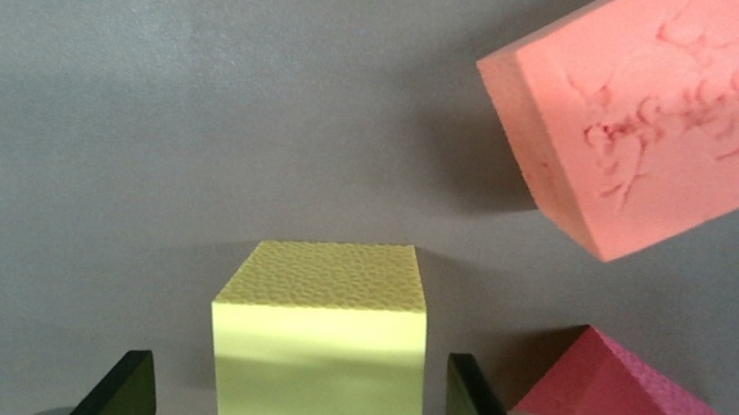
The arm brings its fingertips to the orange block at [630, 134] by translating the gripper 0.08 m to the right, 0.08 m up and 0.04 m back.
The yellow block at [318, 378] lies roughly 0.03 m from the fingertips.
